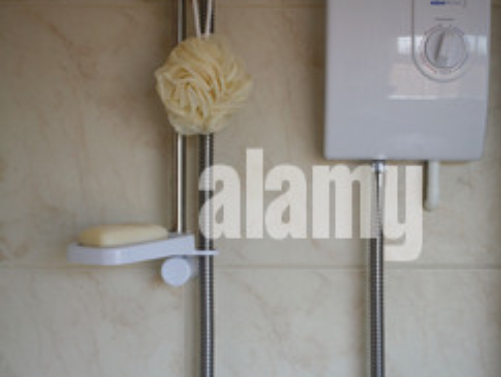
> In the real world, how wide is the yellow bath pouf?
A) 71mm
B) 123mm
B
> From the image, estimate how long the bar of soap really is.
A) 63mm
B) 24mm
C) 100mm
D) 39mm
C
> Compute the depth of the white shower unit in camera coordinates.
A) 855mm
B) 1361mm
C) 538mm
A
